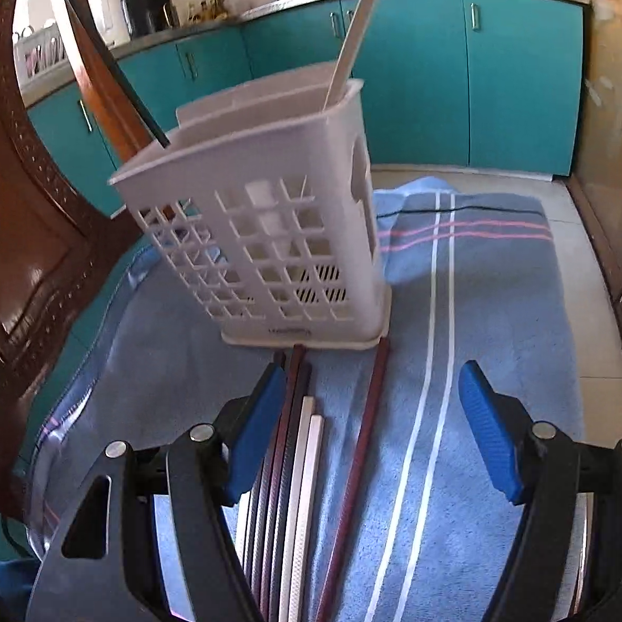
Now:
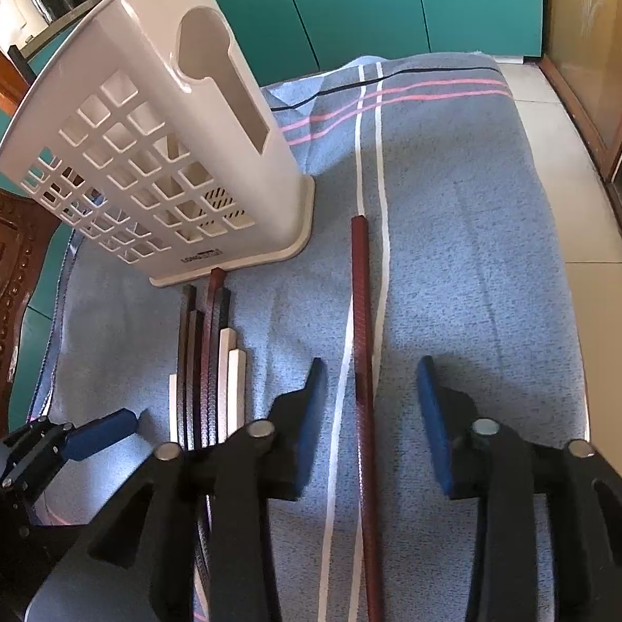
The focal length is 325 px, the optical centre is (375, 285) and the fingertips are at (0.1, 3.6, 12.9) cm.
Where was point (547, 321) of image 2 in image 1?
[565, 417]
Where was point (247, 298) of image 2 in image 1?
[329, 375]
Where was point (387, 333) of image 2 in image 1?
[447, 419]
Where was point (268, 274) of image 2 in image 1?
[350, 359]
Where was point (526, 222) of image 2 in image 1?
[555, 347]
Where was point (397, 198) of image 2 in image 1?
[461, 315]
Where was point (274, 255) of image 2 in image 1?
[356, 345]
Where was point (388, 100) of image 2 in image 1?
[460, 232]
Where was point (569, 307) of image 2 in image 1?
[581, 408]
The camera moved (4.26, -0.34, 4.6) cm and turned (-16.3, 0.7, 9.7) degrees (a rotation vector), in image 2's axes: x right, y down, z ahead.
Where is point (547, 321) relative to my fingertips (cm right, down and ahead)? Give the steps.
In image 1: (565, 417)
Lens distortion: too large to triangulate
Depth by eye ≈ 11.5 cm
Right of the camera ≈ 6.8 cm
Down from the camera ≈ 1.4 cm
From the fingertips = (right, down, depth) - fingertips = (6.8, 1.4, 11.5) - (0.1, 3.6, 12.9) = (6.7, -2.2, -1.4) cm
Between the fingers? no
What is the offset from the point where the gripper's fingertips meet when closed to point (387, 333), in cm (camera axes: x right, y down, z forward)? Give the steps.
In image 1: (447, 419)
Lens distortion: too large to triangulate
Depth by eye ≈ 13.8 cm
Right of the camera = (x - centre x) * depth / focal length = (387 - 375) * 13.8 / 325 = 0.5 cm
Down from the camera = (y - centre y) * depth / focal length = (333 - 285) * 13.8 / 325 = 2.0 cm
From the fingertips = (right, down, depth) - fingertips = (0.5, 2.0, 13.8) - (0.1, 3.6, 12.9) = (0.4, -1.6, 0.9) cm
Between the fingers? maybe
